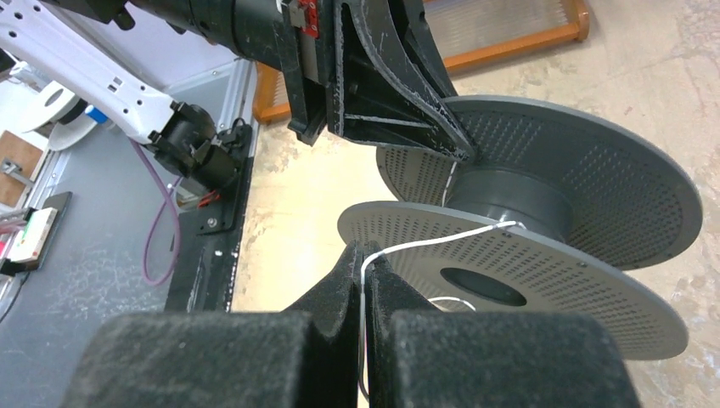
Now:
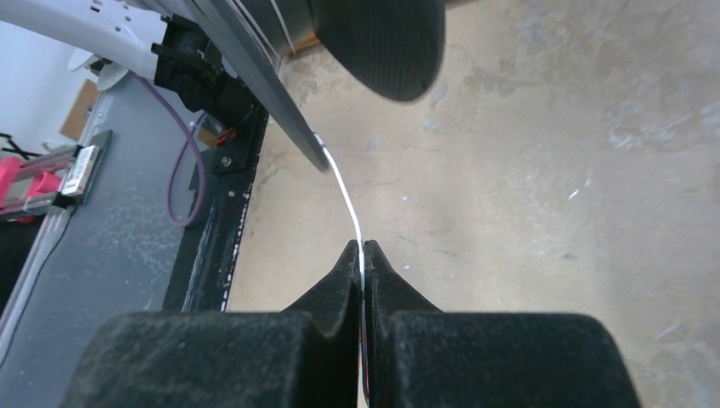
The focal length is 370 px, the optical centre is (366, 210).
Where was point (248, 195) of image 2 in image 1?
[236, 253]
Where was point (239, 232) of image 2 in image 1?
[230, 290]
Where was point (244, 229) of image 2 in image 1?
[236, 287]
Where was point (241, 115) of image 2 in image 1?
[225, 178]
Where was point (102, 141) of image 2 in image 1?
[60, 203]
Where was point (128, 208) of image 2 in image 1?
[98, 272]
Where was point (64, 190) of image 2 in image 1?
[13, 256]
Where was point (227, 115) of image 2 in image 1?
[211, 178]
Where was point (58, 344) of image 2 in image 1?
out of view
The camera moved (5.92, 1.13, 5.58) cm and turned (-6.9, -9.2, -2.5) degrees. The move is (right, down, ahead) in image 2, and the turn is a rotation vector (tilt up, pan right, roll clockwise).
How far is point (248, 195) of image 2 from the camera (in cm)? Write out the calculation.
Match in image 1: (236, 253)
Lens distortion: small
Corrected for the turn = (236, 253) rotated by (6.9, 9.2, 2.5) degrees = (300, 203)
Shift in x = 300 - 248 = 52 px
Pixels from centre = 300 - 366 = -66 px
Depth = (focal length * move right - pixels from centre * move ahead) / shift = (370 * 5.92 - (-66) * 5.58) / 52 = (2190.4 - (-368.28)) / 52 = 2558.68 / 52 = 49.2 cm
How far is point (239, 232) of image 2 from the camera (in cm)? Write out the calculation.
Match in image 1: (230, 290)
Lens distortion: small
Corrected for the turn = (230, 290) rotated by (6.9, 9.2, 2.5) degrees = (294, 237)
Shift in x = 294 - 239 = 55 px
Pixels from centre = 294 - 366 = -72 px
Depth = (focal length * move right - pixels from centre * move ahead) / shift = (370 * 5.92 - (-72) * 5.58) / 55 = (2190.4 - (-401.76)) / 55 = 2592.16 / 55 = 47.1 cm
